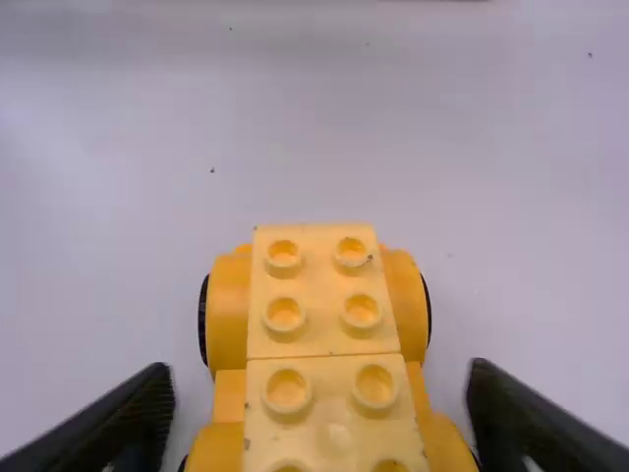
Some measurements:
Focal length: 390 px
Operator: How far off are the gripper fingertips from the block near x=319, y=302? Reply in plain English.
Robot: From the end effector fingertips to the block near x=319, y=302 it is 0.025 metres.
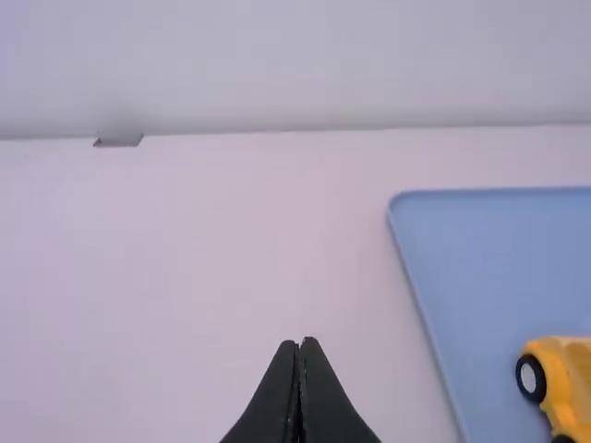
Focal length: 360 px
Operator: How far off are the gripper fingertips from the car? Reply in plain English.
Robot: From the end effector fingertips to the car it is 0.198 metres.
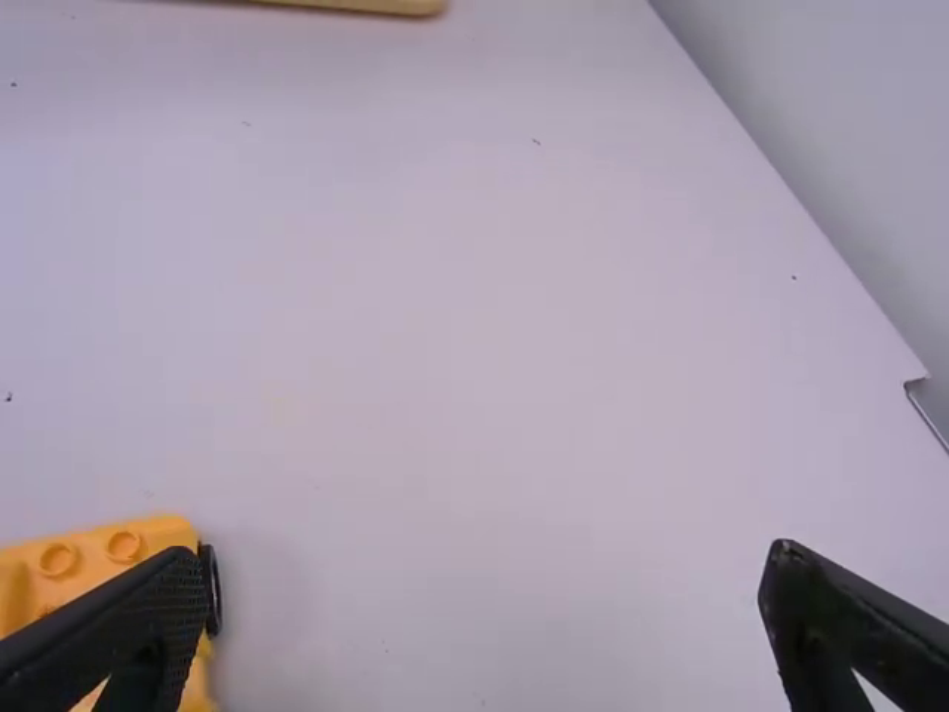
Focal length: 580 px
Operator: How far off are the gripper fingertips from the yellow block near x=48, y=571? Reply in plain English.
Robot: From the end effector fingertips to the yellow block near x=48, y=571 it is 0.132 metres.
